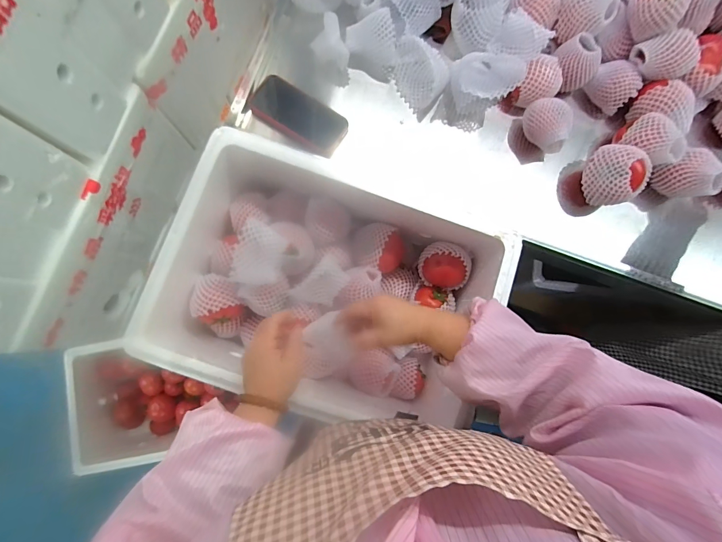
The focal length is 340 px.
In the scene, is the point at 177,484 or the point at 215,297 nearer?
the point at 177,484

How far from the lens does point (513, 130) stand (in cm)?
63.9

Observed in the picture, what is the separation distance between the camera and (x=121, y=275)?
77.0cm

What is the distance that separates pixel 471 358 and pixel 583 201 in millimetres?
415

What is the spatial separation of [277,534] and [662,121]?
2.383 feet

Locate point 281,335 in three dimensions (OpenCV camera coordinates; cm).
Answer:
(-10.4, 8.4, 44.6)

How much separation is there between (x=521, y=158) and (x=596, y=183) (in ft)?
0.45

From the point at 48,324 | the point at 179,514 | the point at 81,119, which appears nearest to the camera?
the point at 179,514

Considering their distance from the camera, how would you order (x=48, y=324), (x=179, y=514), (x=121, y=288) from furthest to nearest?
(x=121, y=288) > (x=48, y=324) > (x=179, y=514)

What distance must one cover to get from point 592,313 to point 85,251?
129.8 cm

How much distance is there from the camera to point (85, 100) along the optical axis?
0.53m

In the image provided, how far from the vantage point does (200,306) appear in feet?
1.79

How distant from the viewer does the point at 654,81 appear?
569 mm

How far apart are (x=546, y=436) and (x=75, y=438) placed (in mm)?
1254

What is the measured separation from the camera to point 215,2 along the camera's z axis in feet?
2.41

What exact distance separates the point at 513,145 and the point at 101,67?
0.71m

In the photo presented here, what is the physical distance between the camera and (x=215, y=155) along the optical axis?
0.50m

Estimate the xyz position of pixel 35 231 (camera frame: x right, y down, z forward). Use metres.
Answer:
(-0.515, -0.062, 0.539)

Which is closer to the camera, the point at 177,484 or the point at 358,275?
the point at 177,484

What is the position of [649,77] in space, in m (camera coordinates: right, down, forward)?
(0.478, -0.320, 0.564)

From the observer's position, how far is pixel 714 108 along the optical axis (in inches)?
24.19

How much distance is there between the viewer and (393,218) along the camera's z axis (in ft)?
2.03

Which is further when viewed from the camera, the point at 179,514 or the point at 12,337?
the point at 12,337
